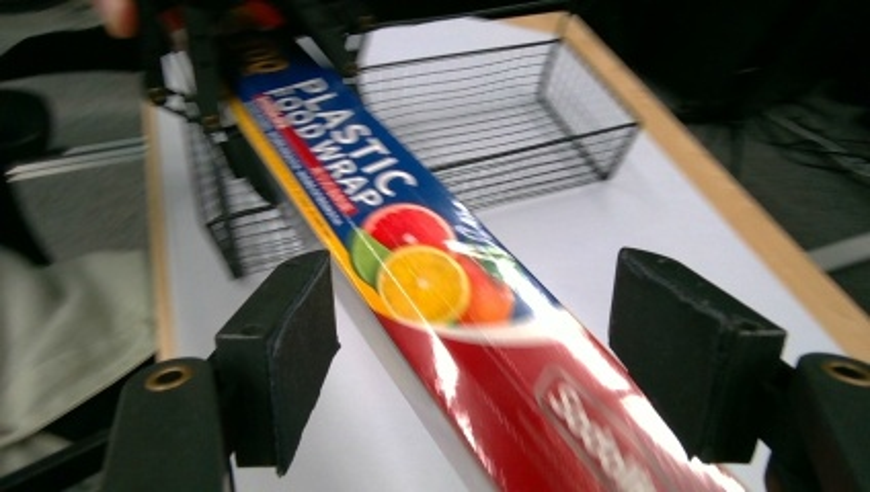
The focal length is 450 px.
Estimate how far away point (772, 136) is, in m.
1.524
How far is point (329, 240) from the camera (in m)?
0.159
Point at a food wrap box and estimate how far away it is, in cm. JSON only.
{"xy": [555, 419], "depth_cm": 12.2}
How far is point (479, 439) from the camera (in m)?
0.121
